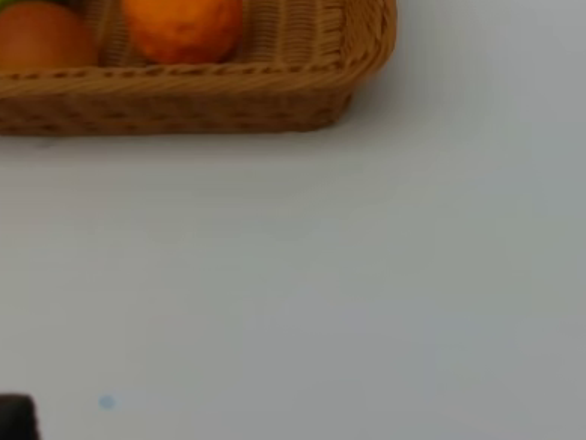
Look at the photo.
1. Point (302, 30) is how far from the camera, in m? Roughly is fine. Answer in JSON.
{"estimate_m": 0.62}
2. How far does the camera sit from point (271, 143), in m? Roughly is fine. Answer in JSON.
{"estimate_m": 0.56}
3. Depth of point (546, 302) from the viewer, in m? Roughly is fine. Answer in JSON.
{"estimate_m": 0.46}
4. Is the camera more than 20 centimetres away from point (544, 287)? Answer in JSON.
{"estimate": true}
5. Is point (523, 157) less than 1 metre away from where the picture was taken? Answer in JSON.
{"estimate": true}
